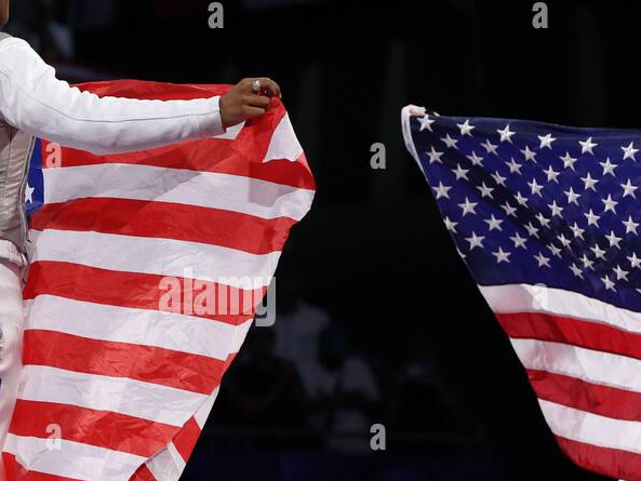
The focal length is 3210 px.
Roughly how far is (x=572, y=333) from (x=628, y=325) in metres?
0.17

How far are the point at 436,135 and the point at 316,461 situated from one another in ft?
20.1

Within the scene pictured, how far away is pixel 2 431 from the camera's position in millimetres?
7318

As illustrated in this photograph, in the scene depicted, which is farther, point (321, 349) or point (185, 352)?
point (321, 349)

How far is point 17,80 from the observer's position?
715 centimetres

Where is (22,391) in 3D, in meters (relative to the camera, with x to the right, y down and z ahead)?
(-0.73, 0.37, 7.87)

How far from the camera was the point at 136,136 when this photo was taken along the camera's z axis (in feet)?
23.6

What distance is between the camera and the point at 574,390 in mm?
8885

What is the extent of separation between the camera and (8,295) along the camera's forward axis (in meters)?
7.36

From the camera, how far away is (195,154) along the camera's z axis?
824 cm

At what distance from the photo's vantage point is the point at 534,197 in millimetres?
8915

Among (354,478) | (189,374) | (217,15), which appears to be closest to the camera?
(189,374)

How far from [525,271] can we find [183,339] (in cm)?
133

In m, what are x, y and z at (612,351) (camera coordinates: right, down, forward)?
(0.80, 0.31, 8.83)

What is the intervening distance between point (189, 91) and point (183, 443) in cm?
94

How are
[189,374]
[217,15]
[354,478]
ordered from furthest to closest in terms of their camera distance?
[217,15], [354,478], [189,374]

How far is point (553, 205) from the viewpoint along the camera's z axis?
8877mm

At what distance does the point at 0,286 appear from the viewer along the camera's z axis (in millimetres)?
7309

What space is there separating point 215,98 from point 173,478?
3.54ft

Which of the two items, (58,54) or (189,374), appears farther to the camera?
(58,54)

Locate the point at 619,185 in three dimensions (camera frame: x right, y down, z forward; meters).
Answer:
(0.82, -0.15, 8.79)

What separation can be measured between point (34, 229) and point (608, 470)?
1688 mm

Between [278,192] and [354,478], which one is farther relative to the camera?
[354,478]
